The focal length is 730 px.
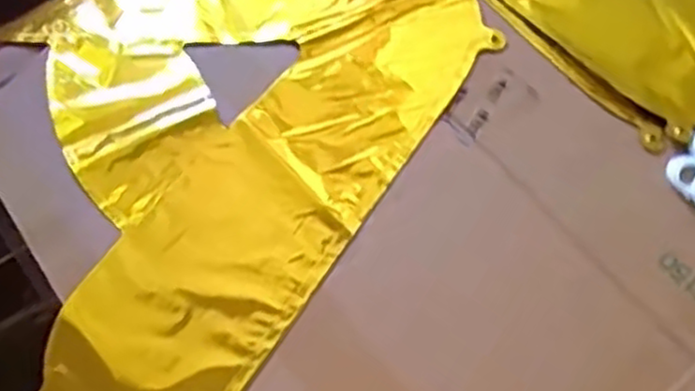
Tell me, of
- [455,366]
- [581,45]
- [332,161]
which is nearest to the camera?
[455,366]

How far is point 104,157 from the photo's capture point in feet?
1.475

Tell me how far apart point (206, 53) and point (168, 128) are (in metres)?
0.062

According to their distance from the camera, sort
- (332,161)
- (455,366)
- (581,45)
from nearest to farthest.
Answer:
(455,366)
(332,161)
(581,45)

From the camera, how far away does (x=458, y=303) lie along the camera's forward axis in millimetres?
410

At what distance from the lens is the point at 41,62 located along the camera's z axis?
1.613ft

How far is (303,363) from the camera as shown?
390 millimetres

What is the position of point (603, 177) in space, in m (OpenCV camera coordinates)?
(0.156, -0.011, 0.443)

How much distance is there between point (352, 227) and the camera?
16.80 inches

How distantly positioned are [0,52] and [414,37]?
282mm

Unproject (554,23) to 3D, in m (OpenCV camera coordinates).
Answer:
(0.143, -0.118, 0.496)

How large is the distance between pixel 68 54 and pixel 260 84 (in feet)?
0.432

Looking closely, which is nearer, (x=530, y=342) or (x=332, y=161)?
(x=530, y=342)

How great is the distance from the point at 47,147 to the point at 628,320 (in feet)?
1.161

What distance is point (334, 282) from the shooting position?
1.338ft

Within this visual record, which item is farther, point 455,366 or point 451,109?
point 451,109

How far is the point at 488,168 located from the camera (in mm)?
447

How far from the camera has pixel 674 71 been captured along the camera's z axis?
470 millimetres

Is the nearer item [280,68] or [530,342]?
[530,342]

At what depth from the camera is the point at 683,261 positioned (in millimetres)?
414

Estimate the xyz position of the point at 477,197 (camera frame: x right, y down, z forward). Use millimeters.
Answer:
(78, 1, 438)

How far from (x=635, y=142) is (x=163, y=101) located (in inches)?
11.76

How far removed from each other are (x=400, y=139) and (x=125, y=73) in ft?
0.618
